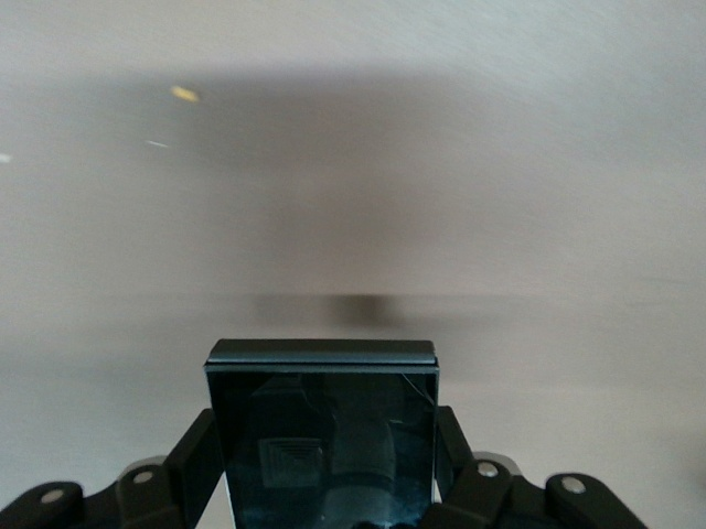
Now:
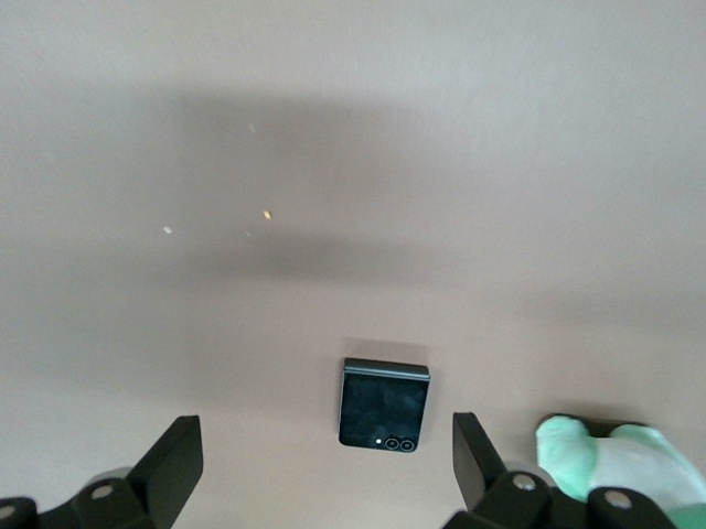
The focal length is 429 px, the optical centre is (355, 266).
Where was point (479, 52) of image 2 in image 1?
out of view
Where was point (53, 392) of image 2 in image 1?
out of view
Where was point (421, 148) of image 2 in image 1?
out of view
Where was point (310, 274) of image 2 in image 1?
[297, 218]
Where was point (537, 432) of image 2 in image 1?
out of view
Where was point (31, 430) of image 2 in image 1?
out of view
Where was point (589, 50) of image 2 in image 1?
out of view
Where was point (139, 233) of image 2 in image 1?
out of view
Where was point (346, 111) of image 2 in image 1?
out of view
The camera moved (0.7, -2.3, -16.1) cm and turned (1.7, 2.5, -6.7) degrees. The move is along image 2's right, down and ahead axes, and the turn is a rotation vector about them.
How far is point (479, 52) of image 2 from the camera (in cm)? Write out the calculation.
Same point in image 1: out of view, so can't triangulate
Depth by eye ~ 26.3 cm
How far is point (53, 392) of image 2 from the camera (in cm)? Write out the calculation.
Same point in image 1: out of view, so can't triangulate
Depth by eye ~ 39.0 cm
